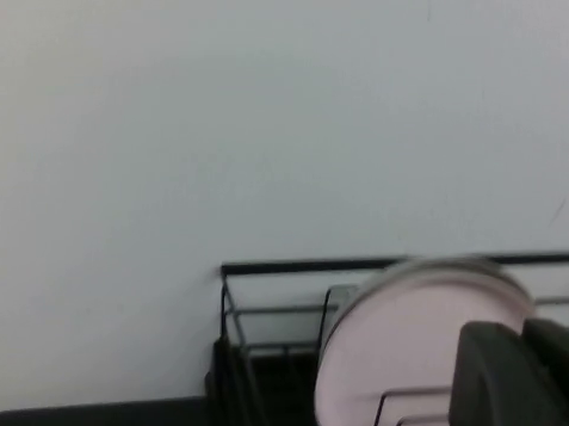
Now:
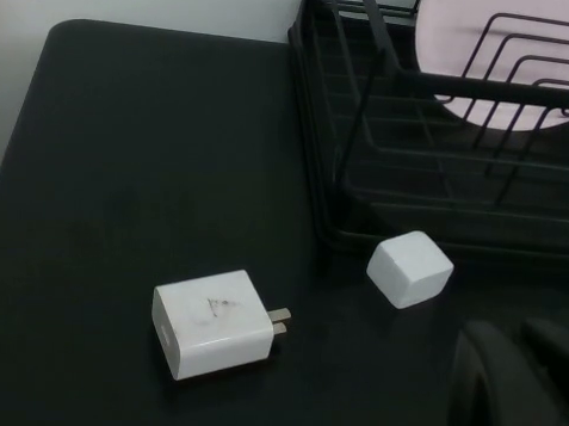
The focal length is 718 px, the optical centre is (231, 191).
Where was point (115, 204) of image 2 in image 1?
out of view
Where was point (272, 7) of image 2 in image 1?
[187, 360]
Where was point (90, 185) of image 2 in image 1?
out of view
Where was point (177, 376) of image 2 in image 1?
out of view
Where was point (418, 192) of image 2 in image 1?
out of view
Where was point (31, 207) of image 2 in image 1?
out of view
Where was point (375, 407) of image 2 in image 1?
out of view
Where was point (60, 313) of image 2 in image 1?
out of view
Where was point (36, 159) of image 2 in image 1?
out of view
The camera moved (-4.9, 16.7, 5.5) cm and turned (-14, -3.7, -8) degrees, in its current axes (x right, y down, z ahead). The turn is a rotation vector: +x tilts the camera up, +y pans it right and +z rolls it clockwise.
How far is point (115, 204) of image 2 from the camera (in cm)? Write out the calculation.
In image 1: out of view, so can't triangulate
Estimated depth ≈ 47.3 cm
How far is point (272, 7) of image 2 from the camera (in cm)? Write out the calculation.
In image 1: (187, 360)
Lens distortion: small
Without the rotation = (187, 360) rotated by (14, 3.7, 8) degrees = (224, 178)
Disparity in y = 178 − 7 = 171 px
Pixels from centre = 178 − 191 = -13 px
Depth = (focal length × move down − pixels from centre × move ahead) ÷ disparity = (718 × 16.7 − (-13) × 5.5) ÷ 171 = (11990.6 − (-71.5)) ÷ 171 = 12062.1 ÷ 171 = 70.5 cm
